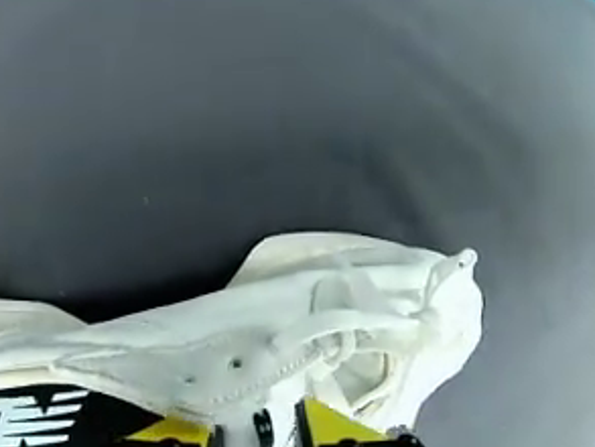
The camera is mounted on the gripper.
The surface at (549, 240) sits 32.5 cm from the camera.
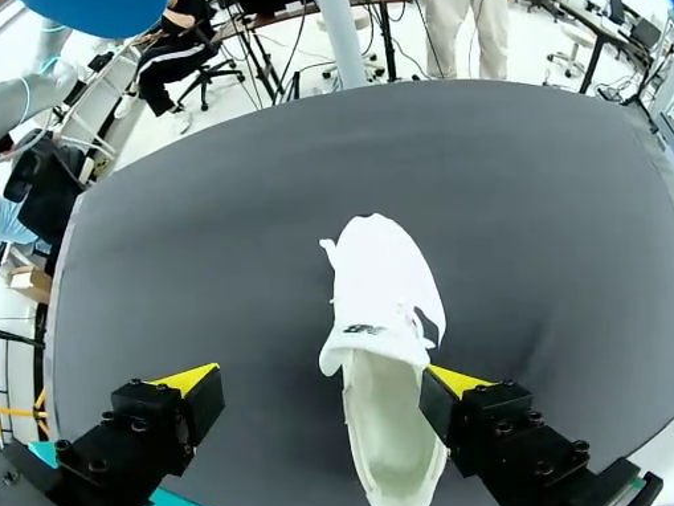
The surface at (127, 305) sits 38.6 cm from the camera.
